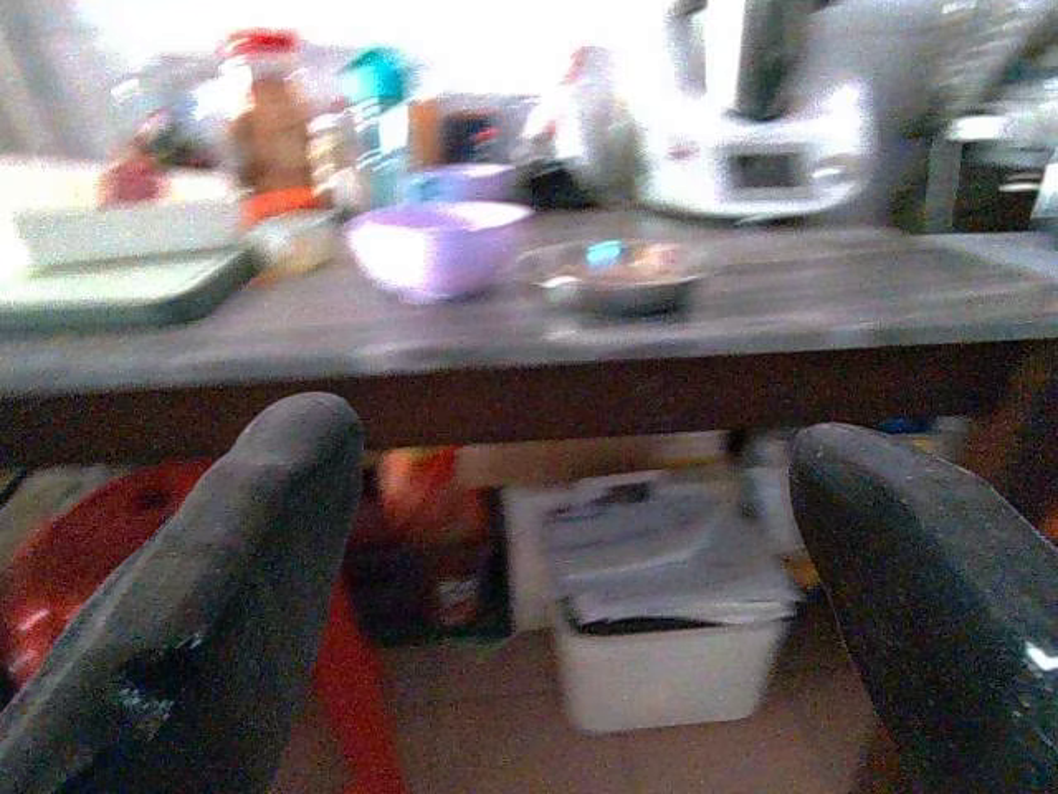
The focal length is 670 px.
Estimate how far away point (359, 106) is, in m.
0.761
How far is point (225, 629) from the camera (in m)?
0.060
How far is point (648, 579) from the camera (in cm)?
92.1
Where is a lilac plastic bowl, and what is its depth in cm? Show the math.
Location: (432, 252)
Opposite edges: (352, 252), (516, 252)
Span in the image = 516 − 352 = 164 px
Actual span ≈ 13.1 cm
Depth = focal length × actual span / span in the image = 670 × 13.1 / 164 = 53.5 cm
